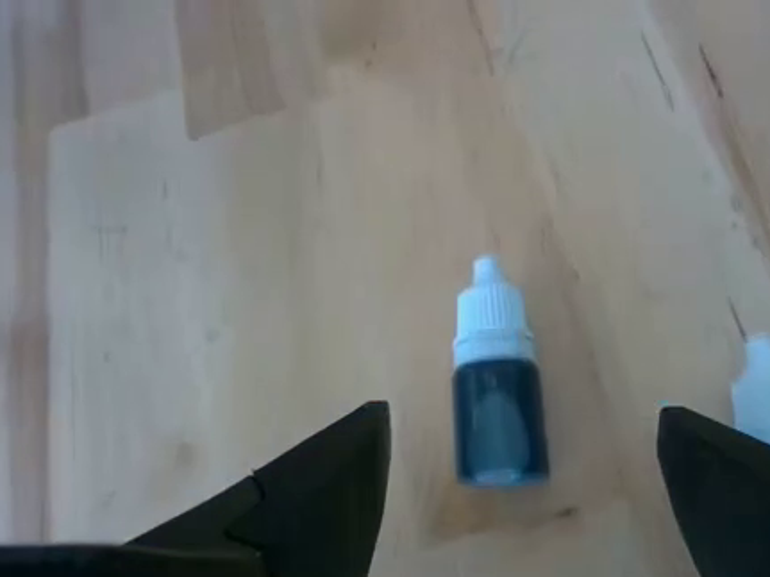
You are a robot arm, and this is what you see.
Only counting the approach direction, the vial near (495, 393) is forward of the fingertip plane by 0.5cm.
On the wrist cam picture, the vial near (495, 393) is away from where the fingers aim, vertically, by 0.5cm up.
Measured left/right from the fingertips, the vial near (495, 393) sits 0.6cm to the left.
